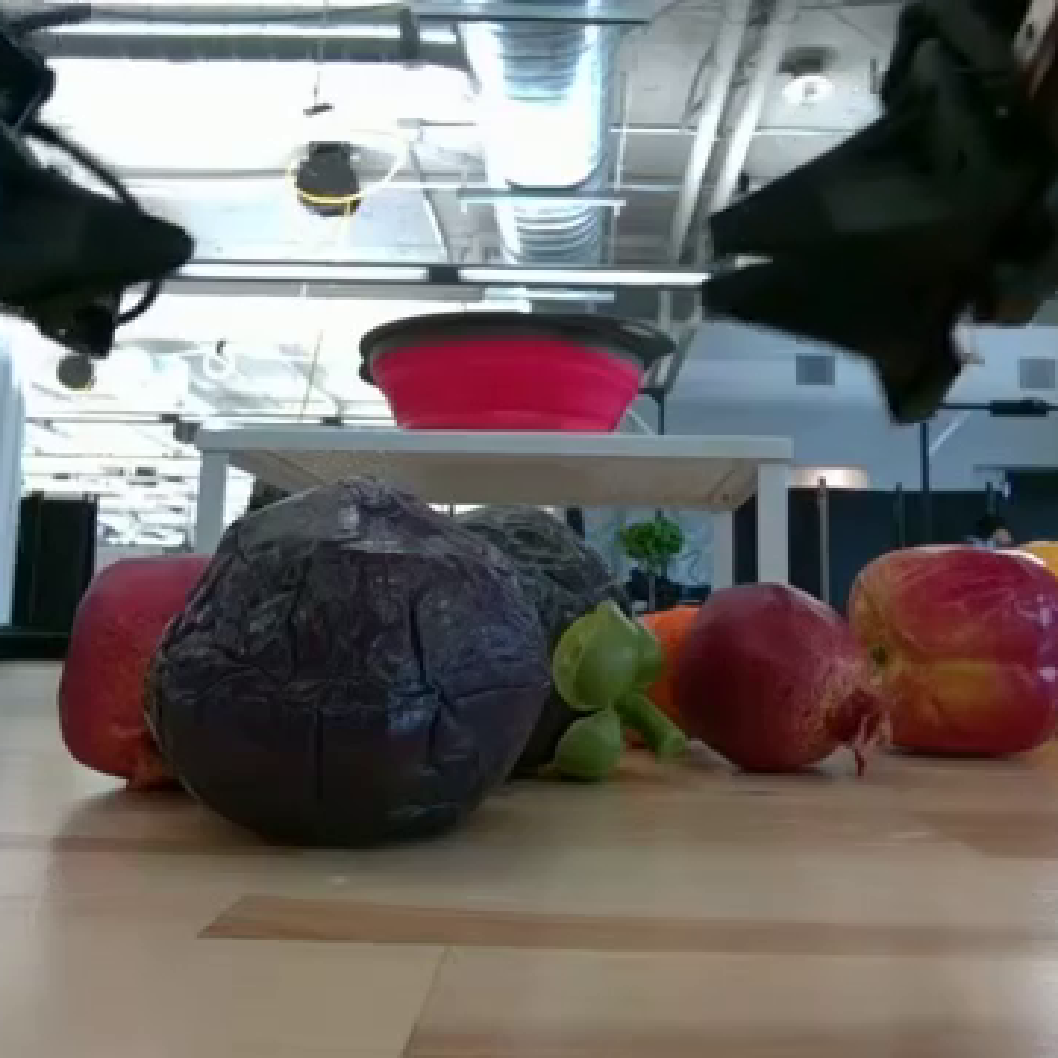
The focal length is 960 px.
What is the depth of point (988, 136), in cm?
25.3
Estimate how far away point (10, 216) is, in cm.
34.9
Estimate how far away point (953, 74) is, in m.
0.261
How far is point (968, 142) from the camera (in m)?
0.255
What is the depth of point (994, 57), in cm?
29.7
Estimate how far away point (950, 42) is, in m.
0.309
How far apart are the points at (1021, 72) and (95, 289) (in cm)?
32.5
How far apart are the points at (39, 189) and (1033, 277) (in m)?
0.339
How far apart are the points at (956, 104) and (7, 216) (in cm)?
32.1
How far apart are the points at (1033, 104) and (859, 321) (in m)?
0.080
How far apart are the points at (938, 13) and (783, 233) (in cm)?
10.0
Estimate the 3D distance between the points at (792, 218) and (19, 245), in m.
0.268
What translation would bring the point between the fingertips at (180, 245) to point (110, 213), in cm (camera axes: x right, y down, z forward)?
-2.2, -0.9, -0.9
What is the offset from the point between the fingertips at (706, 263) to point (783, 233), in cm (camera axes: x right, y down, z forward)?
1.8, -0.2, -2.5
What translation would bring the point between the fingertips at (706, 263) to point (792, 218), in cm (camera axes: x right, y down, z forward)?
2.1, -0.6, -2.5
